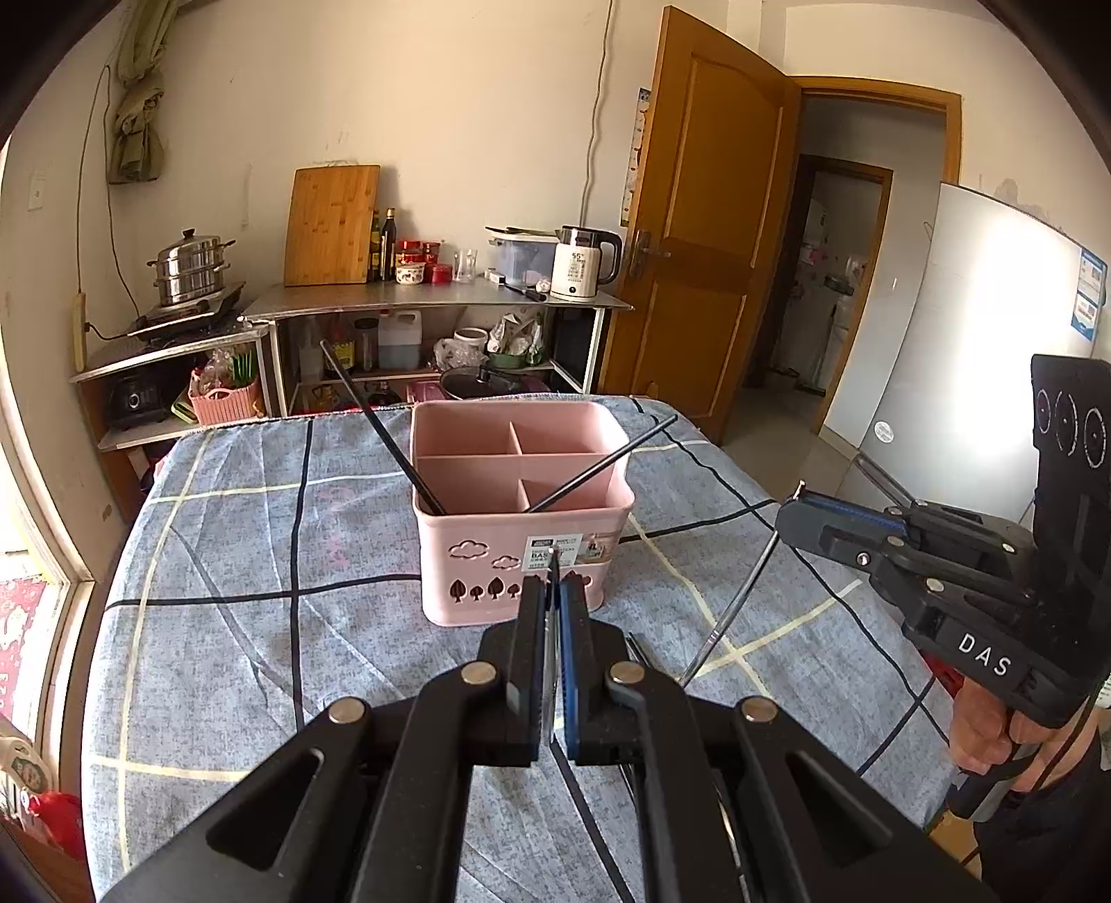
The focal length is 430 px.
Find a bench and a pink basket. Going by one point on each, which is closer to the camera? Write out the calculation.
Bench: pixel (230, 556), depth ≈ 30.7 cm
Pink basket: pixel (520, 528), depth ≈ 26.9 cm
Depths: 26.9 < 30.7
Closer to the camera: pink basket
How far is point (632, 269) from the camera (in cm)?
134.9
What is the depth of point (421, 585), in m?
0.335
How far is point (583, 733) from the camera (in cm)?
6.7
